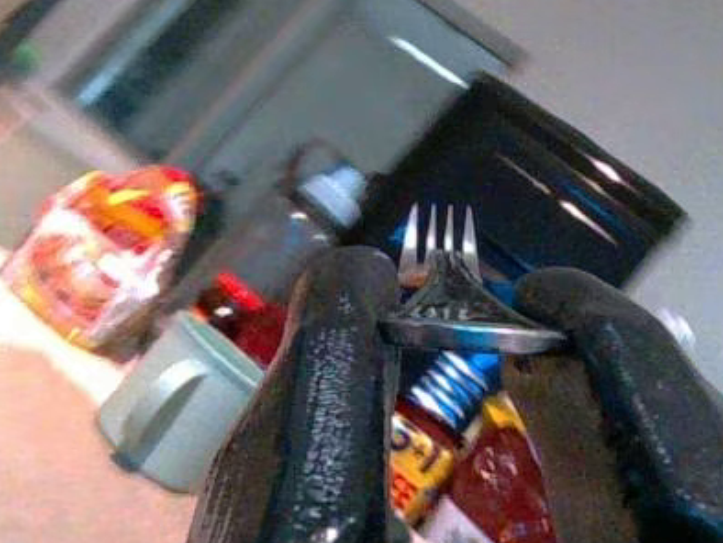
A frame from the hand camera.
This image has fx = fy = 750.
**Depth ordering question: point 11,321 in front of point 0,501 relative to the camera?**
no

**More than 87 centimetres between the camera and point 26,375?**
no

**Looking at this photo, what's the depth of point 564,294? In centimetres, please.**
about 8.6 centimetres

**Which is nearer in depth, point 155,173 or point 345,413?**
point 345,413

